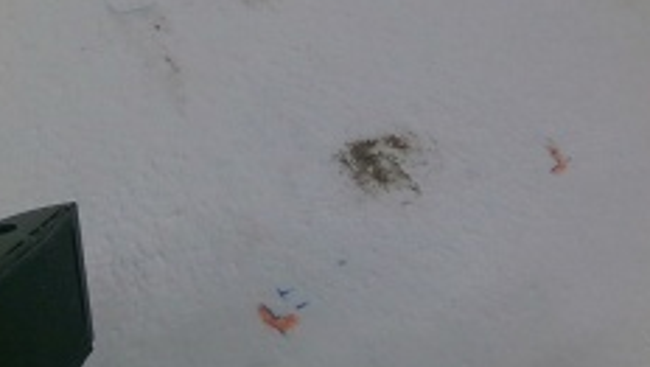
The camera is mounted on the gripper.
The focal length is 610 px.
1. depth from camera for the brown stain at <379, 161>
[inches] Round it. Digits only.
7
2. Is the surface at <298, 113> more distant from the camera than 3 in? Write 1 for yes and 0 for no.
1
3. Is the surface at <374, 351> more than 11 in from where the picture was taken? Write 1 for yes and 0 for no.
0
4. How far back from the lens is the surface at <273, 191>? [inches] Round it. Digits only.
6
